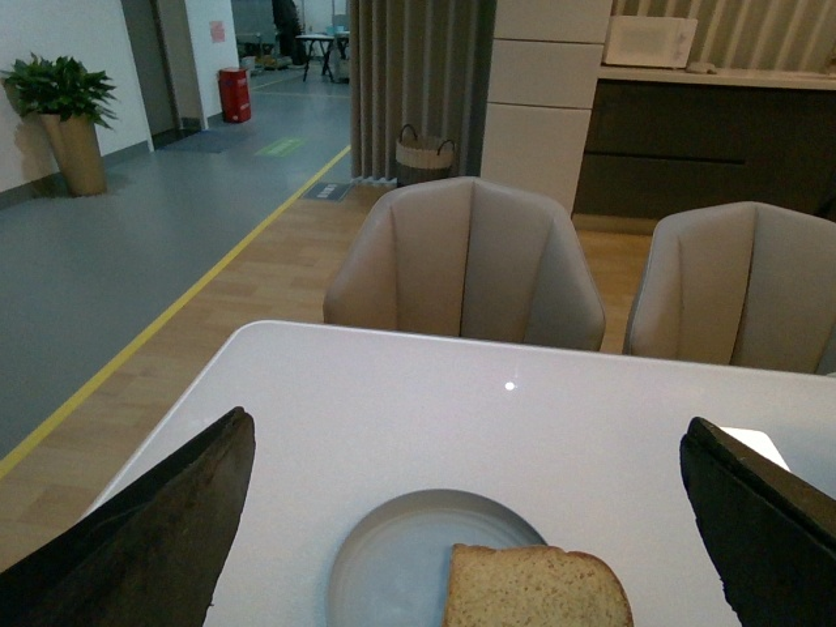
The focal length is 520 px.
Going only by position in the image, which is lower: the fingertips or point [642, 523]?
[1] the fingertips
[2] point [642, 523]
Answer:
2
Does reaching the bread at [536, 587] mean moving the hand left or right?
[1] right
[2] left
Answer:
1
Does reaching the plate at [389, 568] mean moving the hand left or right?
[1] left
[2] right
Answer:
1
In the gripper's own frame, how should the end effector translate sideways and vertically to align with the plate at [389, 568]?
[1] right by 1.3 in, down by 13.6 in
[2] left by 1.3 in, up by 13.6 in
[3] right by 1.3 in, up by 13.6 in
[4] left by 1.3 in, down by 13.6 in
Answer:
4
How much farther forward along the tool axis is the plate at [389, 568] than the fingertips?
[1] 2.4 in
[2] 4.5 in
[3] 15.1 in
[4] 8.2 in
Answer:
4
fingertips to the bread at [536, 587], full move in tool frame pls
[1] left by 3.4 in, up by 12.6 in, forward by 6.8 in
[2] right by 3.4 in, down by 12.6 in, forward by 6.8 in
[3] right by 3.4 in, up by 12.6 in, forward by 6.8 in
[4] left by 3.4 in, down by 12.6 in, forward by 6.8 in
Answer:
2
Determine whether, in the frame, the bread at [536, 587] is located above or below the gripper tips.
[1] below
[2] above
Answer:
1
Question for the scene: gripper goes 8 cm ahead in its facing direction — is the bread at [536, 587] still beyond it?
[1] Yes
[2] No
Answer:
1
